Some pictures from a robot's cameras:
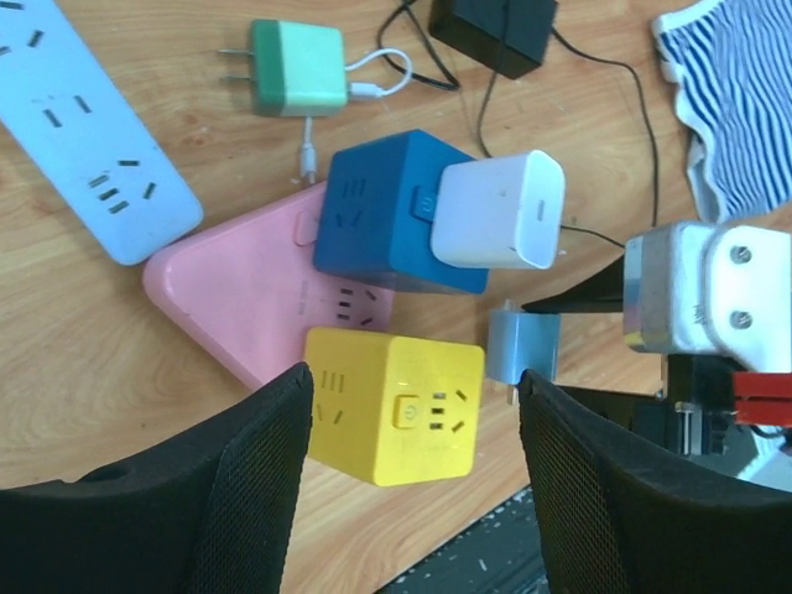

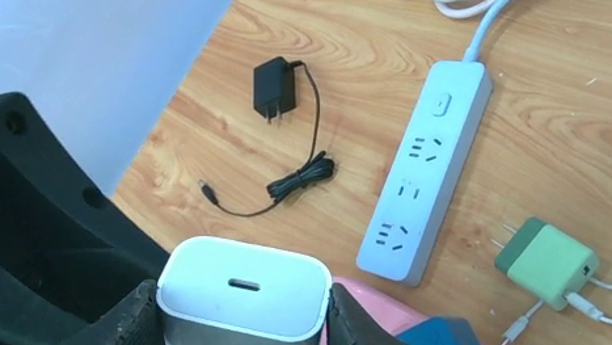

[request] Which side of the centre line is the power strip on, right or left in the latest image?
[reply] right
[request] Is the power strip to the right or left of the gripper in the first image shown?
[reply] left
